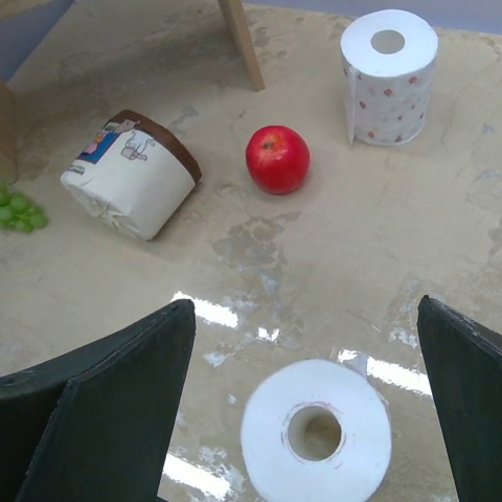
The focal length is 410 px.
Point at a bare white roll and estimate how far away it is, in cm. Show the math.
Pixel: (315, 392)
Edge pixels: (241, 430), (390, 430)
Span in pixels = 390 - 241 = 149 px
True span ≈ 10.9 cm
Distance = focal length * true span / span in pixels = 410 * 10.9 / 149 = 30.0 cm
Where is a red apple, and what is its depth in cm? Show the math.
Pixel: (277, 154)
Edge pixels: (278, 126), (278, 194)
Span in pixels = 194 - 126 = 68 px
True span ≈ 7.8 cm
Distance = focal length * true span / span in pixels = 410 * 7.8 / 68 = 47.0 cm
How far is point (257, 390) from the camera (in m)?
0.31
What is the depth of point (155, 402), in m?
0.11
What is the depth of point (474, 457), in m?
0.10
